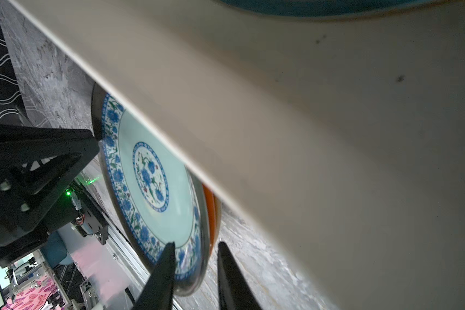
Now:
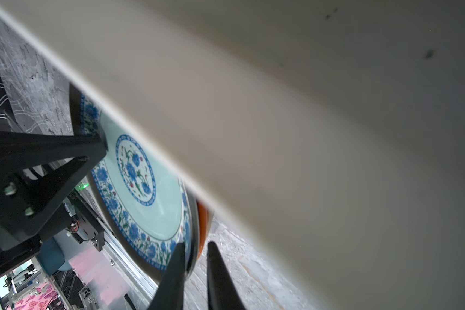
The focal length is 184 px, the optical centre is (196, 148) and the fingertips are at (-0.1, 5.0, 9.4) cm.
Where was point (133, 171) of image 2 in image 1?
[148, 177]
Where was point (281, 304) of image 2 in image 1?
[274, 298]
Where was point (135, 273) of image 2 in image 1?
[137, 267]
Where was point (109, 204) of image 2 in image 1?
[123, 204]
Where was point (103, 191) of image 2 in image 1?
[118, 192]
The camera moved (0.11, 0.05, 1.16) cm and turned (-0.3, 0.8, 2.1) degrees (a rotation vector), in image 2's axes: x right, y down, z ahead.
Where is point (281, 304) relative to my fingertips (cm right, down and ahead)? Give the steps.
In image 1: (274, 298)
Lens distortion: small, but non-square pixels can throw off triangulation
Depth: about 13.0 cm
Right of the camera: about 6.1 cm
Down from the camera: about 10.4 cm
Offset = (right, down, depth) - fingertips = (6.1, 10.4, 13.0) - (-0.1, 5.0, 9.4) = (6.2, 5.4, 3.6) cm
Between the fingers? no
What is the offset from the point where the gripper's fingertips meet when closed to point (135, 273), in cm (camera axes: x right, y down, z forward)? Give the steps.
In image 1: (137, 267)
Lens distortion: small
With the camera's turn undone = (137, 267) rotated by (0.3, -0.8, -2.1) degrees = (139, 268)
Parallax in y = 268 - 273 = -5 px, too small to triangulate
Depth: about 28.9 cm
Right of the camera: about -9.5 cm
Down from the camera: about 18.4 cm
Offset = (right, down, depth) - fingertips = (-9.5, 18.4, 28.9) - (-0.1, 5.0, 9.4) = (-9.4, 13.4, 19.5) cm
Between the fingers? no
